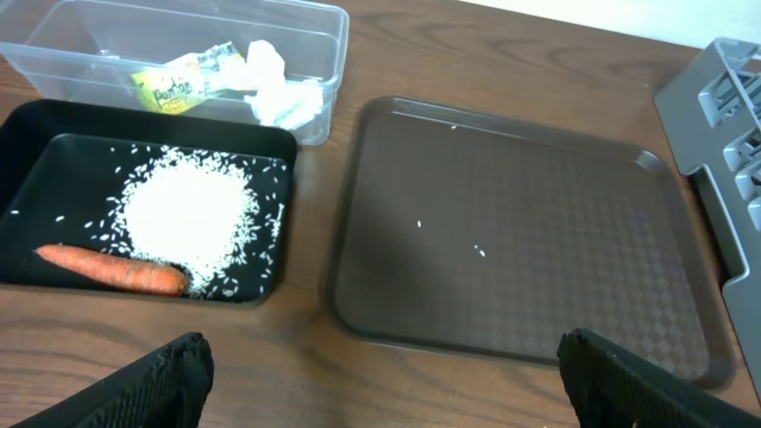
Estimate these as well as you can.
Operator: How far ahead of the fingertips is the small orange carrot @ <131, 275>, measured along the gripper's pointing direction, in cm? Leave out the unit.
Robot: 19.9
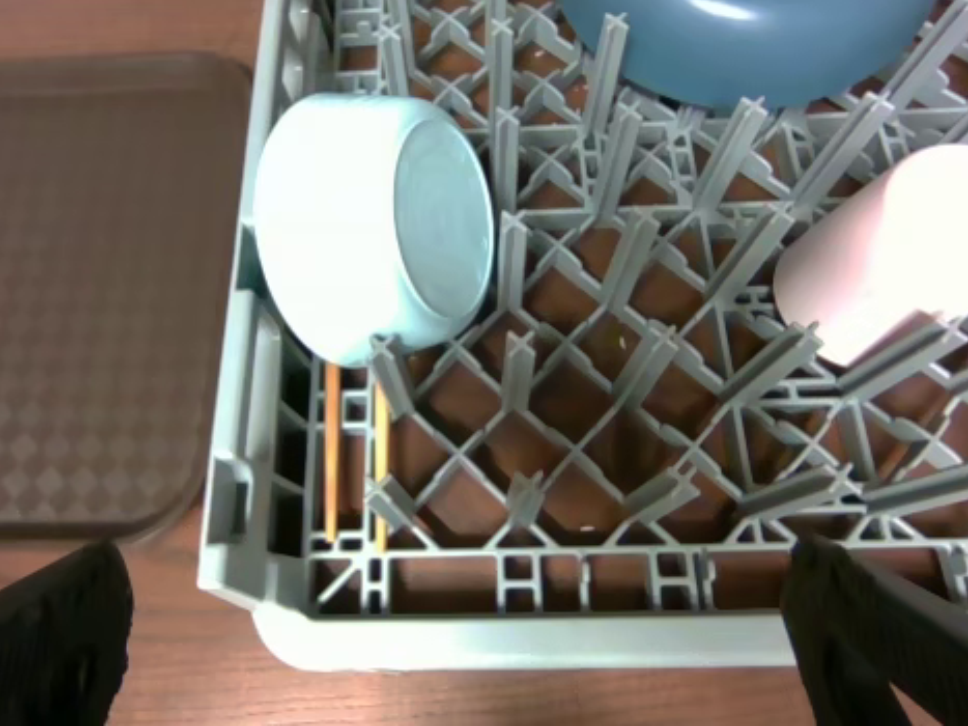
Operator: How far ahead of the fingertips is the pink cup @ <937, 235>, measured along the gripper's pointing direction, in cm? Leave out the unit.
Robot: 16.9
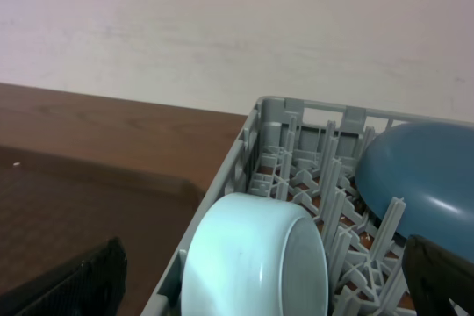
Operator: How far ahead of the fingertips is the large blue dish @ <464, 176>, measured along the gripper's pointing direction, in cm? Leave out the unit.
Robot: 16.9
